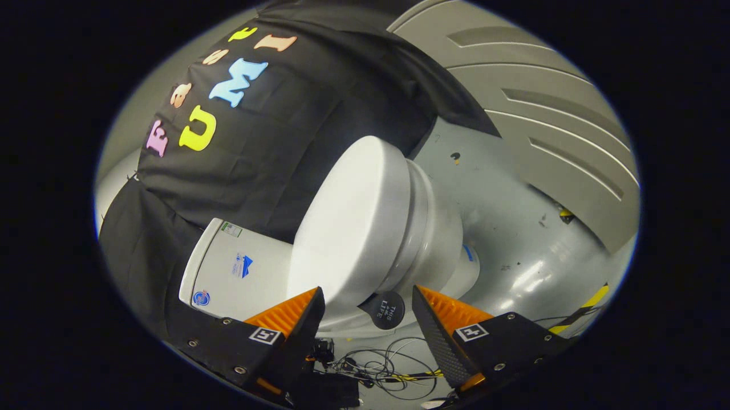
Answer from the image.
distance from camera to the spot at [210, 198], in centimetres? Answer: ~85.9 cm.
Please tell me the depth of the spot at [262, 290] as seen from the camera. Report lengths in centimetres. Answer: ~38.4 cm.
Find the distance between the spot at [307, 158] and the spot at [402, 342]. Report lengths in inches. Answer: ~40.5 in.
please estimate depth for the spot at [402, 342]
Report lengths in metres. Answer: ~0.432 m.
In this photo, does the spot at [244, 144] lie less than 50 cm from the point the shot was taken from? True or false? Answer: False.
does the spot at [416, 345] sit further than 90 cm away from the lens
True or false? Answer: False.
